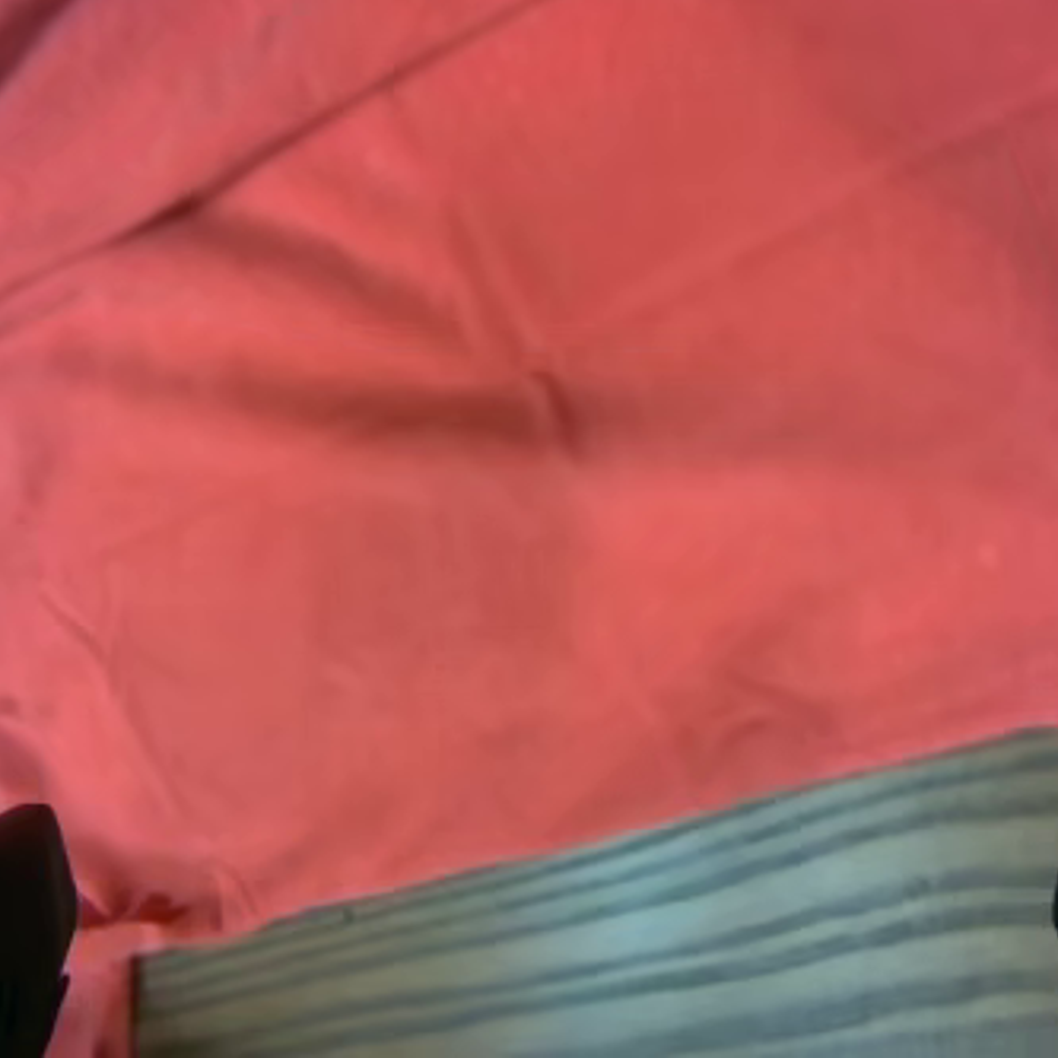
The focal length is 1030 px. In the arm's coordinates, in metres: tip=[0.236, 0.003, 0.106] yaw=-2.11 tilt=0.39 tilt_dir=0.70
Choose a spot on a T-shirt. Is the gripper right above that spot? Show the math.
T-shirt: pixel (440, 392)
Going straight down, the gripper lands at: (815, 492)
Offset right in the image ≈ -0.083 m
Offset up in the image ≈ 0.012 m
Image right, in the arm's axes = (cos(yaw), sin(yaw)) = (cos(-2.11), sin(-2.11)) = (-0.513, -0.858)
Image up, in the arm's axes = (-sin(yaw), cos(yaw)) = (0.858, -0.513)
Move = offset right * image right + offset up * image up = -0.083 * (-0.513, -0.858) + 0.012 * (0.858, -0.513) = (0.053, 0.065) m
Goal = tip + move = (0.236, 0.003) + (0.053, 0.065) = (0.289, 0.068) m
Distance to move = sqrt(0.053^2 + 0.065^2) = 0.084 m
Lined up (within 0.02 m)? 0.084 >= 0.02, so no
